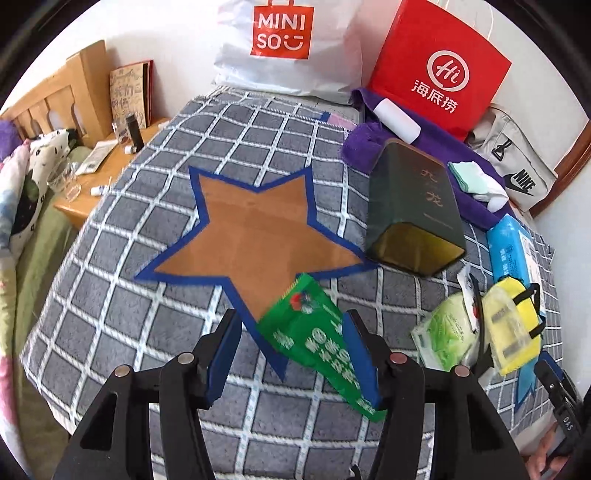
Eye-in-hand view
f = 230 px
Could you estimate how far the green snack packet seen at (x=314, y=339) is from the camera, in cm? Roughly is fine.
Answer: Close to 15 cm.
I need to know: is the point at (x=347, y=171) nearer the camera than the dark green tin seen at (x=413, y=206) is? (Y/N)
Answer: N.
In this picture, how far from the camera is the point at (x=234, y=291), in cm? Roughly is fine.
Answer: Roughly 16 cm from the viewpoint.
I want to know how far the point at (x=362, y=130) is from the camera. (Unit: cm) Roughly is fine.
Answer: The point at (x=362, y=130) sits about 22 cm away.
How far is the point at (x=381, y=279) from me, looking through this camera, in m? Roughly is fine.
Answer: The depth is 0.19 m.
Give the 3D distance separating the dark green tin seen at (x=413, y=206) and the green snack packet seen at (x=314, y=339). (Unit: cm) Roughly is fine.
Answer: roughly 12 cm
